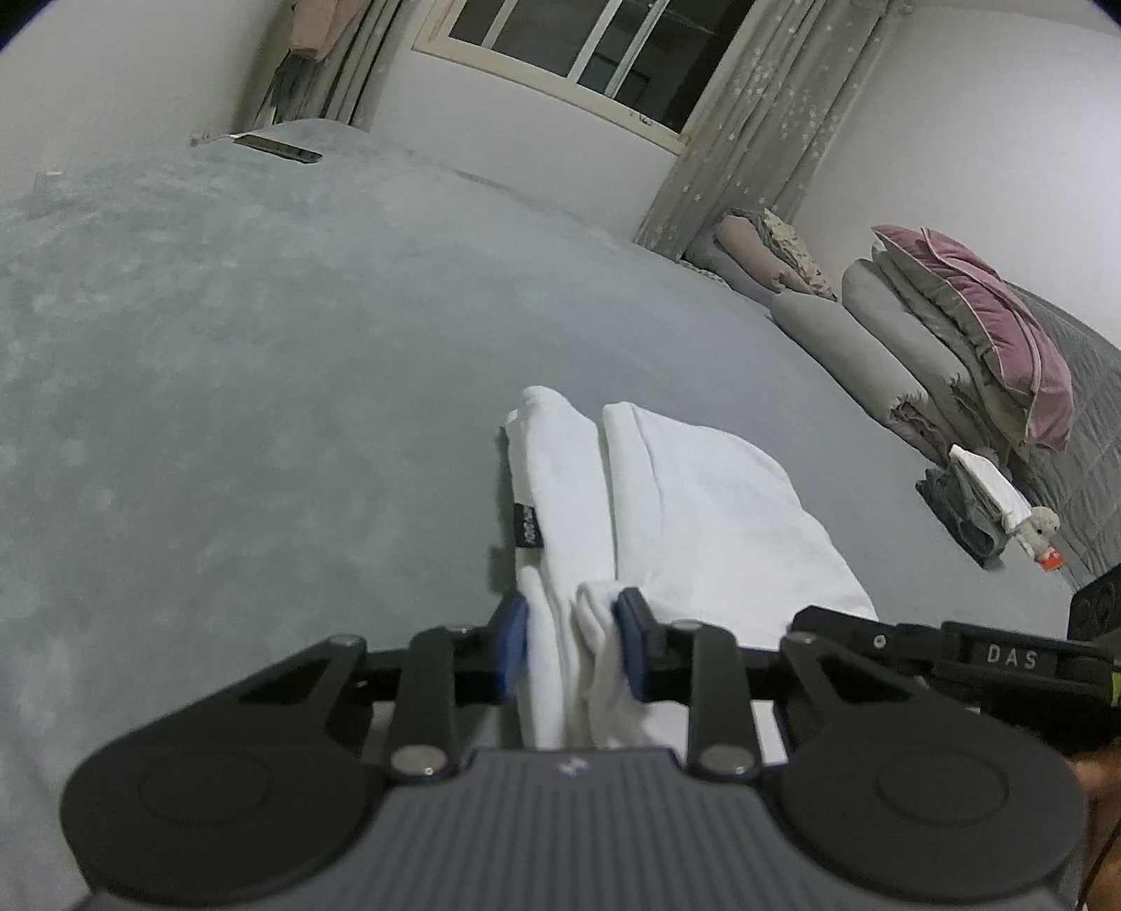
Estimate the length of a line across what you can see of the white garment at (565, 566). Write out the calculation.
Physical size ≈ 3.4 cm
Edge pixels: (516, 569), (614, 564)
Size in the image = √((614 − 516)² + (569 − 564)²) = 98 px
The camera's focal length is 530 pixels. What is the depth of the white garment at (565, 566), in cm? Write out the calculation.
Distance from the camera = focal length × physical size / size in the image = 530 × 3.4 / 98 = 18.4 cm
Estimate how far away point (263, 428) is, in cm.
19.6
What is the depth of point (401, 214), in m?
0.565
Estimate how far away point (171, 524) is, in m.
0.139
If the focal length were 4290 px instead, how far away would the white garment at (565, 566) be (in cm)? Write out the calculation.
Distance from the camera = focal length × physical size / size in the image = 4290 × 3.4 / 98 = 148.8 cm
